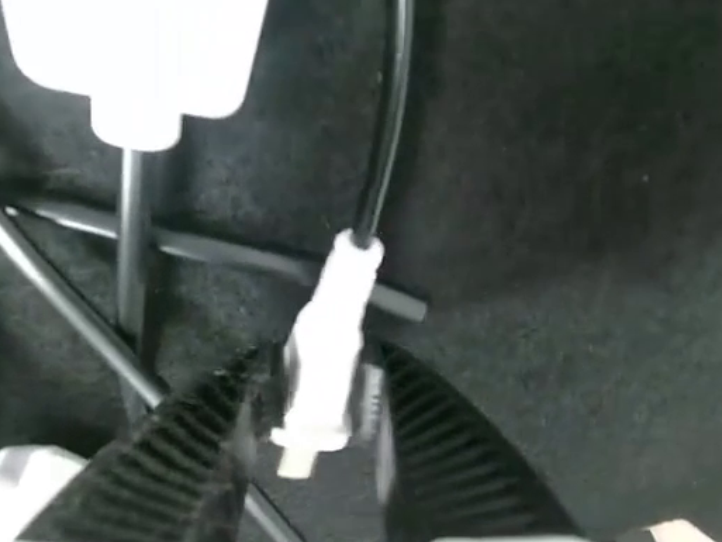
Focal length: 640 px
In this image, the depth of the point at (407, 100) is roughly 0.100 metres.
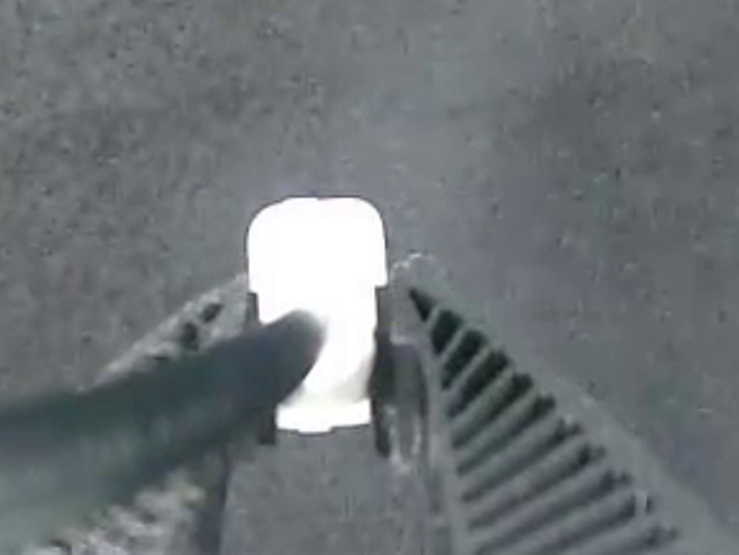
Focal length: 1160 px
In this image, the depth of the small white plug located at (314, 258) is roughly 0.125 metres.
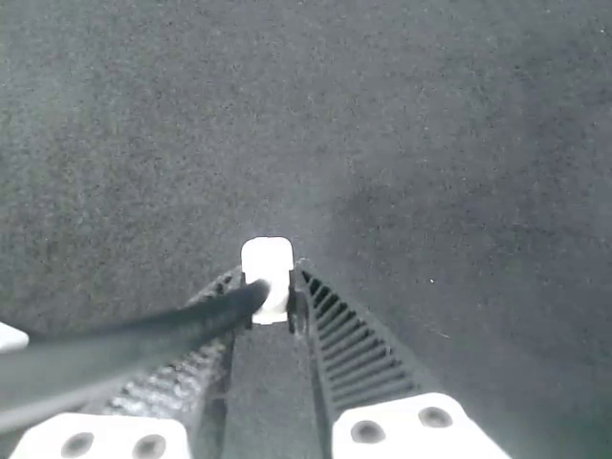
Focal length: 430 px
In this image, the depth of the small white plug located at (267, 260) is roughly 0.125 metres.
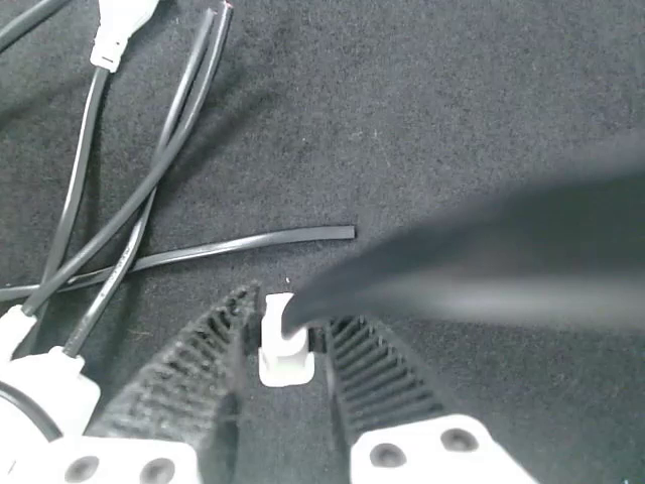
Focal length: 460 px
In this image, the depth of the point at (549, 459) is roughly 0.155 metres.
